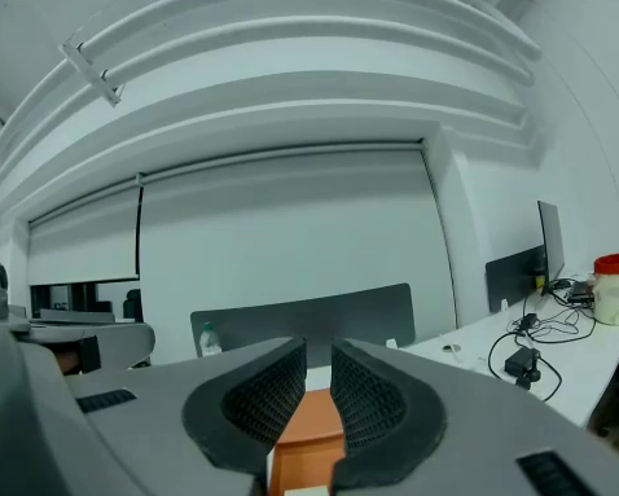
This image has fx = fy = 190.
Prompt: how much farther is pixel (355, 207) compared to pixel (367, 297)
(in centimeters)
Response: 33.8

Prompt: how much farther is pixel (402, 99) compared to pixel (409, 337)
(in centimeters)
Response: 24.6

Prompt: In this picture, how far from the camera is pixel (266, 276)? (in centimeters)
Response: 96.5

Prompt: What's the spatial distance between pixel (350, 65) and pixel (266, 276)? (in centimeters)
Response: 119.2

